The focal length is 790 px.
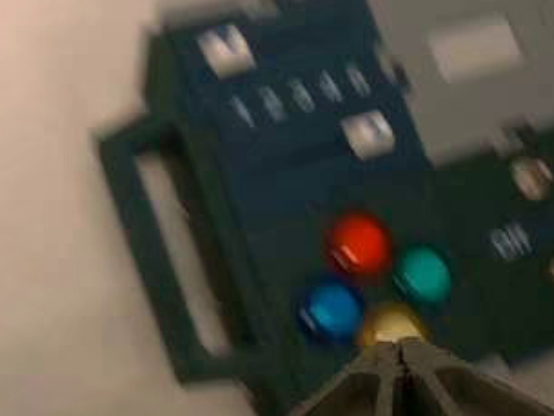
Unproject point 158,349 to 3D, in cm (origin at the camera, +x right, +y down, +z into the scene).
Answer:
(-6.1, 7.5, 41.8)

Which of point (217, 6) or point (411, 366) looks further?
point (217, 6)

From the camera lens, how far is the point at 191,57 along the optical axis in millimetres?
366

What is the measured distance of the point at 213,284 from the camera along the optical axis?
38.9 cm

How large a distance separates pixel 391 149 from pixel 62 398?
20.7cm

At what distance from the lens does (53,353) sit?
408 mm

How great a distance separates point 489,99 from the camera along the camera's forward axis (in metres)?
0.398

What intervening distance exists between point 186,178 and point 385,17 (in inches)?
5.03

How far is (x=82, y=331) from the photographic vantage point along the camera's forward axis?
41.3cm

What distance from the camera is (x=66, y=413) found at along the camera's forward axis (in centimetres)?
40.3

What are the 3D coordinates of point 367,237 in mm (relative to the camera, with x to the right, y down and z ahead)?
(42, 13, 359)

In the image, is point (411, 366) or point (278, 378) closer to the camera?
point (411, 366)

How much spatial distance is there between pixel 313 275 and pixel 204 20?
12.8 cm

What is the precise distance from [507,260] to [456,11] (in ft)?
0.431

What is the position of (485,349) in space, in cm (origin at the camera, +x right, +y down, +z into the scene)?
(10.1, 6.8, 36.9)

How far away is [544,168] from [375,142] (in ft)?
0.301

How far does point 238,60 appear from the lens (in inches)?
14.64

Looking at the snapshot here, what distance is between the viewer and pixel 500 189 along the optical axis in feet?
1.274

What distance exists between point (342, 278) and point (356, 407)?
0.259 metres

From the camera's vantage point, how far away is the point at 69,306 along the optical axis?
414 millimetres

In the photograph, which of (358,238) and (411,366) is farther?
(358,238)
